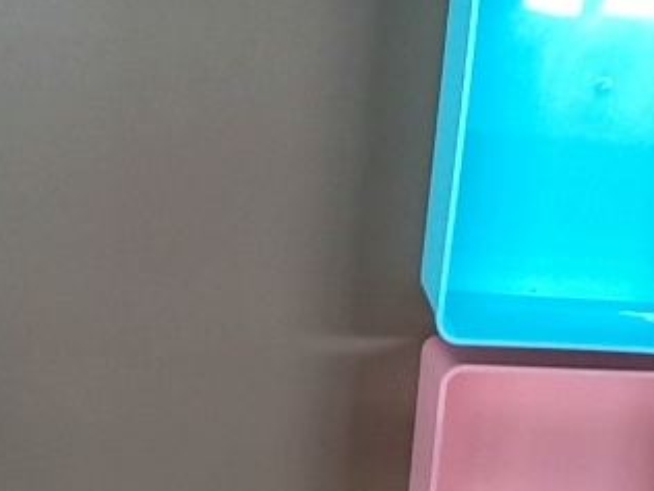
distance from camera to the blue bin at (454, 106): 49.3cm.
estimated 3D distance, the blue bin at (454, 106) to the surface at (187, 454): 31.7cm.
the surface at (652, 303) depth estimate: 60.4cm.
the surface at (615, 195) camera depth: 59.0cm.
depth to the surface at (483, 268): 59.1cm.
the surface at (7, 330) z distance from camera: 56.5cm.
